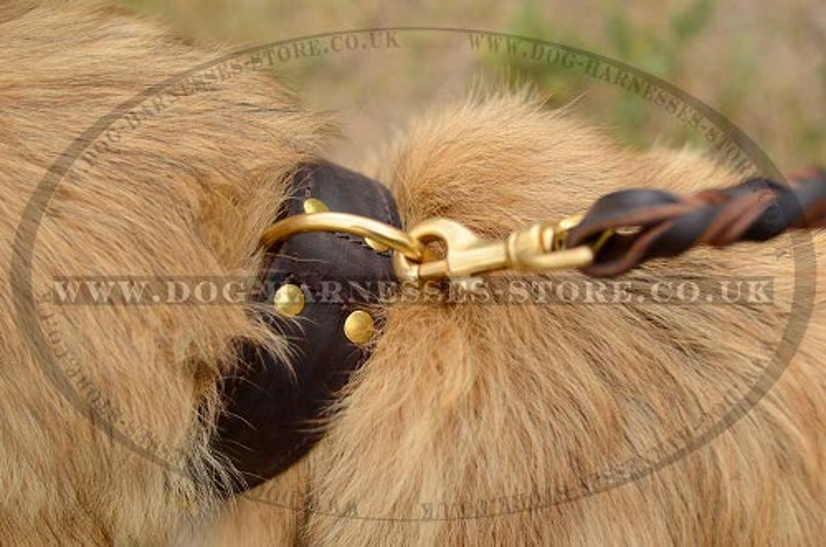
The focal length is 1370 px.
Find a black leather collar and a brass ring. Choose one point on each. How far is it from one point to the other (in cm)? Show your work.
Black leather collar: at (313, 334), depth ≈ 49.2 cm
Brass ring: at (346, 227), depth ≈ 48.3 cm
Offset across the image ≈ 4.0 cm
Depth offset = 49.2 - 48.3 = 0.9 cm
Straight-line distance = √(offset across the image² + depth offset²) = √(4.0² + 0.9²) = 4.1 cm
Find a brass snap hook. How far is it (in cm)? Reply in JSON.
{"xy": [491, 252], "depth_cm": 46.2}
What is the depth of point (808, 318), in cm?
51.3
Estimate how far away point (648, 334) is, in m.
0.50
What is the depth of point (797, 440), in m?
0.50
